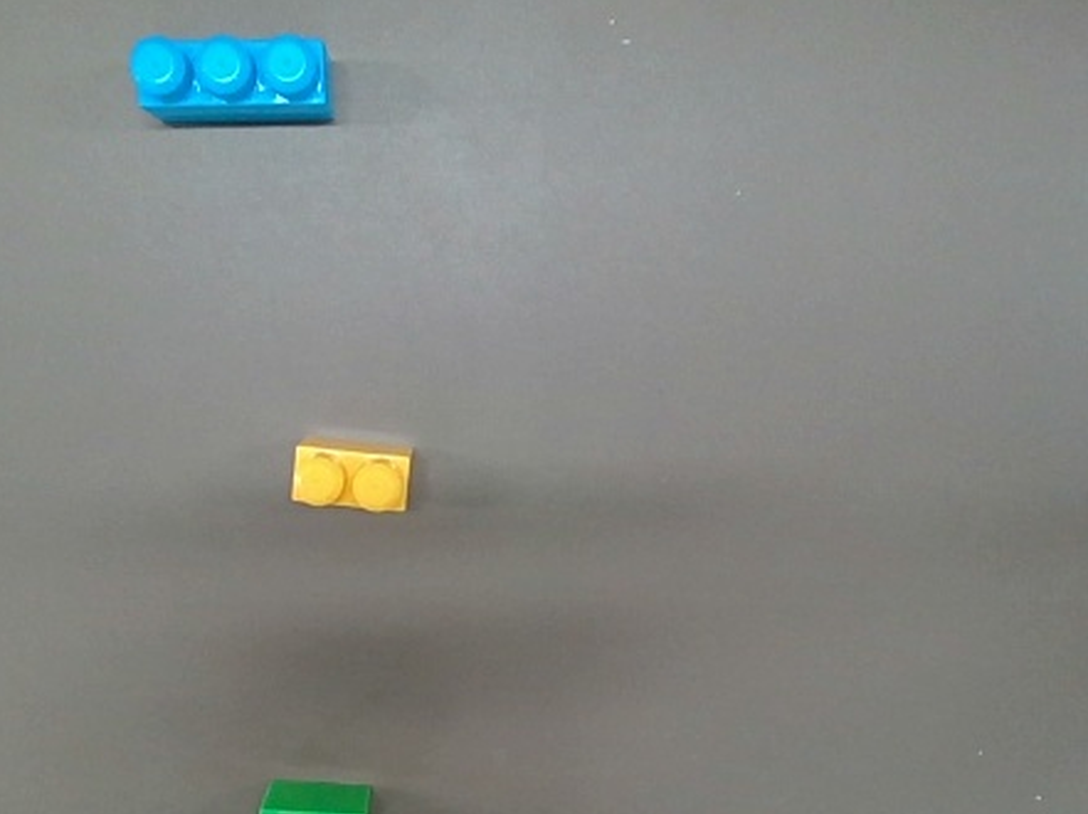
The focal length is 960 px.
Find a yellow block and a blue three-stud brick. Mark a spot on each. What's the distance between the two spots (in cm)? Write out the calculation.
Yellow block: at (356, 474), depth ≈ 51.8 cm
Blue three-stud brick: at (193, 80), depth ≈ 47.4 cm
Gap across the image ≈ 21.0 cm
Depth gap = 51.8 - 47.4 = 4.4 cm
Straight-line distance = √(gap across the image² + depth gap²) = √(21.0² + 4.4²) = 21.5 cm
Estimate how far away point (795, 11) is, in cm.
51.2
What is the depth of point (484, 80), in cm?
51.5
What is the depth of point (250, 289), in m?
0.536
